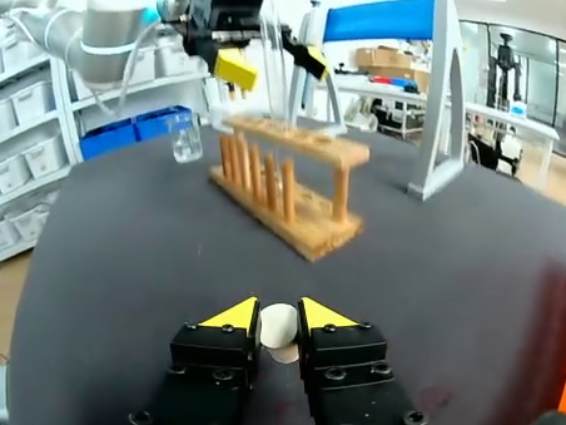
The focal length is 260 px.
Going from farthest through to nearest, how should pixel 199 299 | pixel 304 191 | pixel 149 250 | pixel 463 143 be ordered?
pixel 463 143 > pixel 304 191 > pixel 149 250 > pixel 199 299

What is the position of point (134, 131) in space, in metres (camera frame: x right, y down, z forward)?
(-1.011, -0.549, 1.536)

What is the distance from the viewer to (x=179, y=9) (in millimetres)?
249

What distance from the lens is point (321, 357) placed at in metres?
0.073

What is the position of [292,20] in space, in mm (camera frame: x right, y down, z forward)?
(109, -2114, 2364)

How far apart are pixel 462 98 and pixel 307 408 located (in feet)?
1.343

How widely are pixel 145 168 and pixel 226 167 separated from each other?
0.232 m

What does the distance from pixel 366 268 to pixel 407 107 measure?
341.2cm

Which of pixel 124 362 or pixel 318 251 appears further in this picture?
pixel 318 251

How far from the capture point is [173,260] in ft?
0.764

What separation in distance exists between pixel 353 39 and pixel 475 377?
0.453 meters

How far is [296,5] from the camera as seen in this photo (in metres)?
2.297

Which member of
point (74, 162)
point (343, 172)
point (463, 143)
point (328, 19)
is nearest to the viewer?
point (343, 172)

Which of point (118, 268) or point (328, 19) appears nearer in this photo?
point (118, 268)

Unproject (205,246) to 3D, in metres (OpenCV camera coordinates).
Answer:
(-0.075, 0.033, 0.250)

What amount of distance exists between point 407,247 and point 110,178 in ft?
1.692

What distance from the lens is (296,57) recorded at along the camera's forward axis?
0.857 feet

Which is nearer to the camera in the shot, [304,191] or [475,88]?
[304,191]

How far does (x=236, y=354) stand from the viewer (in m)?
0.072

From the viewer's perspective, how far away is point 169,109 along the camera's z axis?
2013 mm

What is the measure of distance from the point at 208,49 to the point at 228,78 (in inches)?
1.65

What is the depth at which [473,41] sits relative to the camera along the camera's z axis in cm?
355.4

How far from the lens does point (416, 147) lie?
47.8 cm
